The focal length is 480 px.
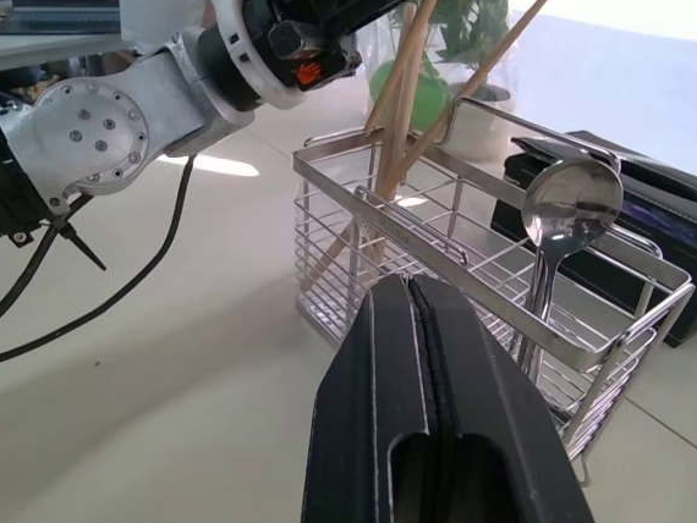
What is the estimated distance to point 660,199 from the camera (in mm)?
397

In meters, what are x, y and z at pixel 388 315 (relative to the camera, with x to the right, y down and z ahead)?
(0.006, 0.009, 0.075)

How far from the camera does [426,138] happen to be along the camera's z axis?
28.8 cm

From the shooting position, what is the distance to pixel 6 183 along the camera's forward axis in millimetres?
218

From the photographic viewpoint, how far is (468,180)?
309 millimetres

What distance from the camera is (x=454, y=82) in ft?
1.964

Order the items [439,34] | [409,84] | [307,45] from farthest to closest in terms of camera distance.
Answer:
[439,34]
[409,84]
[307,45]

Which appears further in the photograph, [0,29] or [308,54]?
[0,29]

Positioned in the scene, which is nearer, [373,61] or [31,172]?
[31,172]

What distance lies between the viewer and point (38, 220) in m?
0.235

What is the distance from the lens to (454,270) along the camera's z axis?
0.220 metres

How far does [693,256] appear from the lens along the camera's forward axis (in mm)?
366

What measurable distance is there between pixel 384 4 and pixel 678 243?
29.7 centimetres

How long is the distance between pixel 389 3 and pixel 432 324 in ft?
0.647

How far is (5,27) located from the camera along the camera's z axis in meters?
1.007

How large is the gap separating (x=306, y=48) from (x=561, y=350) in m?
0.171

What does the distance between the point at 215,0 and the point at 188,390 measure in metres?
0.235

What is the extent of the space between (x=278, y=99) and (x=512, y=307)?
0.507 ft

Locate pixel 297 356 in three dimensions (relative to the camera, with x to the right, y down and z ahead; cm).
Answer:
(-3.7, 6.9, 35.1)

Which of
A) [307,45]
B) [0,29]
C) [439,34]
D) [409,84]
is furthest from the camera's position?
[0,29]

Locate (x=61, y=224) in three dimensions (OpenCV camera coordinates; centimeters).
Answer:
(-14.9, -1.9, 24.4)

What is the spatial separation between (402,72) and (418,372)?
0.847 feet

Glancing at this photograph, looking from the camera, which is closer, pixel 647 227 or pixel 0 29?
pixel 647 227
